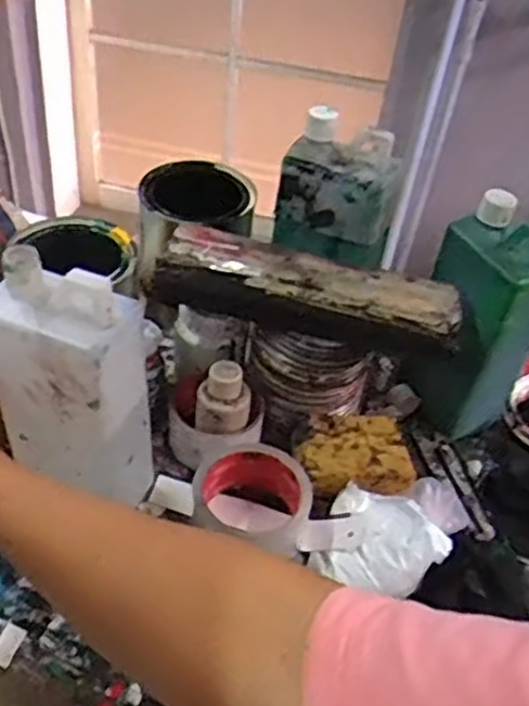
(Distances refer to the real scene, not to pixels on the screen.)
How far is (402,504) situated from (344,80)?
165.4 centimetres

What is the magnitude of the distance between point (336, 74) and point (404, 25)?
1.016ft

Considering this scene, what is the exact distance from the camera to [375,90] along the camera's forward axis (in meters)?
1.98

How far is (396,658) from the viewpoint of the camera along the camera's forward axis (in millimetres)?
298

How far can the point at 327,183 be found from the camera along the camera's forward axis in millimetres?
640

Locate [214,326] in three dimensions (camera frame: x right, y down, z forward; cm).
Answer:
(-4.3, -2.2, 64.4)

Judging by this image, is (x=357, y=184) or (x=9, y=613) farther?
(x=357, y=184)

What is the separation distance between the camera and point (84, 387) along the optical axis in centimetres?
48.2

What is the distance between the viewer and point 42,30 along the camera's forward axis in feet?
6.75

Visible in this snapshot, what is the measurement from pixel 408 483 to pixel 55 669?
1.004 ft

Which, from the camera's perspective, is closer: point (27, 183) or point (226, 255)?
point (226, 255)

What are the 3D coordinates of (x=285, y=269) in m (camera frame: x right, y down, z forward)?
(0.017, -0.068, 0.620)

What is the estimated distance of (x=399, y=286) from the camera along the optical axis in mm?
619

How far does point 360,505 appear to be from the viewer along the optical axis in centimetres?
60.0

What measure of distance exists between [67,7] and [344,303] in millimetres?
1835

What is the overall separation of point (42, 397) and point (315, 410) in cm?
24.6

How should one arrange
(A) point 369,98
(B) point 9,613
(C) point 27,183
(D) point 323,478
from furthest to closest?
(C) point 27,183 > (A) point 369,98 > (D) point 323,478 > (B) point 9,613

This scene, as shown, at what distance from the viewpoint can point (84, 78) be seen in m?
2.23

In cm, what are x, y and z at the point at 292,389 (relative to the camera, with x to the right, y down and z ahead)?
(2.3, 3.2, 64.9)

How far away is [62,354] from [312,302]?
0.22m

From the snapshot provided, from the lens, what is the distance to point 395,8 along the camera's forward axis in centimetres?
171.8

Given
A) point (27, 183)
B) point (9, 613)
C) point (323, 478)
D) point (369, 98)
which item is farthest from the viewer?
point (27, 183)

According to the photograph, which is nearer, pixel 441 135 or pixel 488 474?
pixel 488 474
